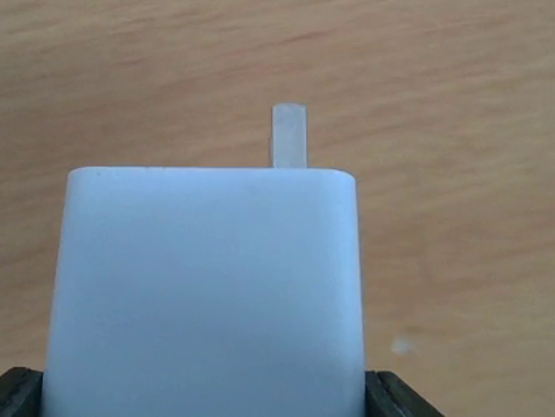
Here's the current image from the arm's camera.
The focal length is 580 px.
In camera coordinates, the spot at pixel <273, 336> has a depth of 85 mm.
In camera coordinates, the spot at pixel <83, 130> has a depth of 182 mm.
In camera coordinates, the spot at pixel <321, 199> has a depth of 92 mm.
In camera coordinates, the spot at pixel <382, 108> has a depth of 195 mm.
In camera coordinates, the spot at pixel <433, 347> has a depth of 177 mm.
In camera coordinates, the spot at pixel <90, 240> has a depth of 88 mm.
